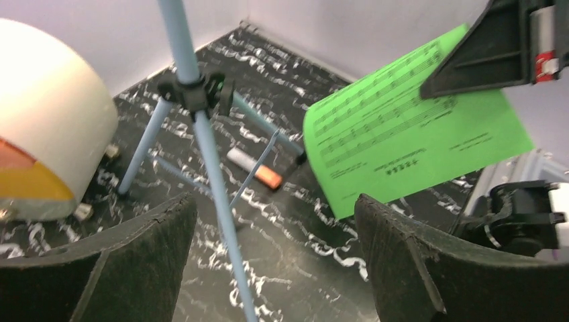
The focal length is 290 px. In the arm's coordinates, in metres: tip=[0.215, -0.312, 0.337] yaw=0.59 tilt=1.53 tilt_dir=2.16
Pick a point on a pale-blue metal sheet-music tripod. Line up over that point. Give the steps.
Pale-blue metal sheet-music tripod: at (198, 90)
Spot straight below the gripper: (264, 315)
Offset right in the picture ≈ -0.067 m
Offset up in the picture ≈ 0.127 m
Picture right, in the arm's axes = (cos(yaw), sin(yaw)) = (cos(0.59), sin(0.59)) = (0.831, 0.556)
Picture up, in the arm's axes = (-sin(yaw), cos(yaw)) = (-0.556, 0.831)
Move = offset right · picture right + offset up · picture up = -0.067 · (0.831, 0.556) + 0.127 · (-0.556, 0.831) = (-0.126, 0.068) m
Target = tip + move = (0.215, -0.312) + (-0.126, 0.068) = (0.089, -0.244) m
Distance to move = √((-0.126)² + 0.068²) = 0.143 m
Lined up already (within 0.02 m)? 0.143 ≥ 0.02, so no
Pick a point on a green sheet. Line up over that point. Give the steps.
Green sheet: at (394, 142)
Spot straight below the gripper: (264, 315)
Offset right in the picture ≈ 0.128 m
Offset up in the picture ≈ 0.127 m
Picture right, in the arm's axes = (cos(yaw), sin(yaw)) = (cos(0.59), sin(0.59)) = (0.831, 0.556)
Picture up, in the arm's axes = (-sin(yaw), cos(yaw)) = (-0.556, 0.831)
Move = offset right · picture right + offset up · picture up = 0.128 · (0.831, 0.556) + 0.127 · (-0.556, 0.831) = (0.036, 0.177) m
Target = tip + move = (0.215, -0.312) + (0.036, 0.177) = (0.251, -0.135) m
Distance to move = √(0.036² + 0.177²) = 0.181 m
Lined up already (within 0.02 m)? 0.181 ≥ 0.02, so no
